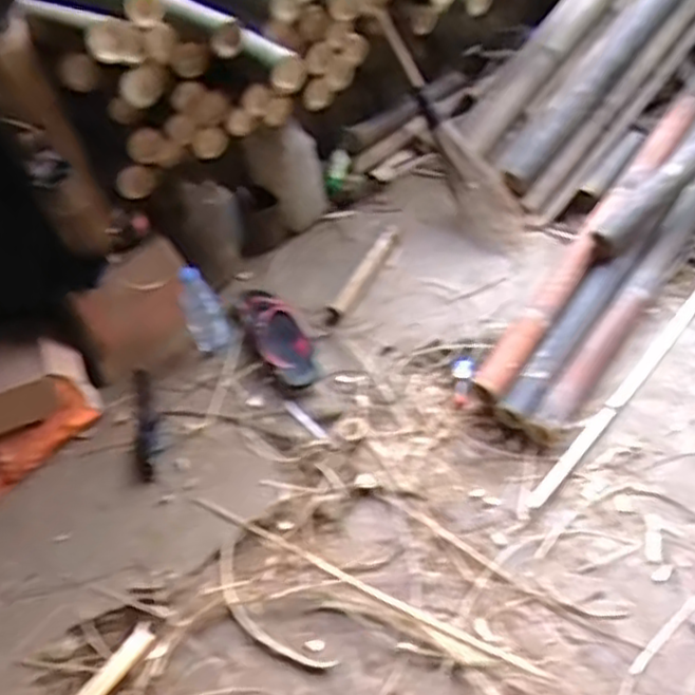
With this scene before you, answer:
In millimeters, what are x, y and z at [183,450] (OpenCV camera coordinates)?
(-342, 215, 1628)

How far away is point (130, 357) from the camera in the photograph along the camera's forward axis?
1.744 metres

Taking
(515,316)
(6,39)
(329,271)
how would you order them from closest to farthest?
(6,39), (515,316), (329,271)

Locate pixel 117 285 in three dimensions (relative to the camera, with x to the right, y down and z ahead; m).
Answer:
(-0.487, -0.131, 1.669)

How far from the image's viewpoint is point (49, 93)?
1.436 metres

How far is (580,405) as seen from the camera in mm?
1571

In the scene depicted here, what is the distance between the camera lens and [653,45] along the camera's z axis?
201.6cm

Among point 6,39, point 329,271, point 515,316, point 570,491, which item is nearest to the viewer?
point 6,39

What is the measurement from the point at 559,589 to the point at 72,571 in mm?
921

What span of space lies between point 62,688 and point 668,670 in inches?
41.36

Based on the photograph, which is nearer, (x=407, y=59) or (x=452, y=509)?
(x=452, y=509)

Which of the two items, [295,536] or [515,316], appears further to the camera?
[515,316]

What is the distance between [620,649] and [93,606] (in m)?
0.956

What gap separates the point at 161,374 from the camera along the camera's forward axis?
177.8 centimetres

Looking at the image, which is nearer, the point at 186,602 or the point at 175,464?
the point at 186,602

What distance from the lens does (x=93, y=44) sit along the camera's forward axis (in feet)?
4.145

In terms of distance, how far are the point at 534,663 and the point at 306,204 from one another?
1175 millimetres

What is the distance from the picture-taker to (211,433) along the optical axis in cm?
164.6

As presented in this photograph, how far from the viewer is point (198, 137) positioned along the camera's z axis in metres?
1.637

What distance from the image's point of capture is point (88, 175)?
5.157 ft

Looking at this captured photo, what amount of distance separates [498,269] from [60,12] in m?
1.053

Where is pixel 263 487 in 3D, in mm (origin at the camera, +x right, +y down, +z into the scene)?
(-170, 283, 1573)

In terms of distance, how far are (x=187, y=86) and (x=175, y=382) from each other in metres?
0.633
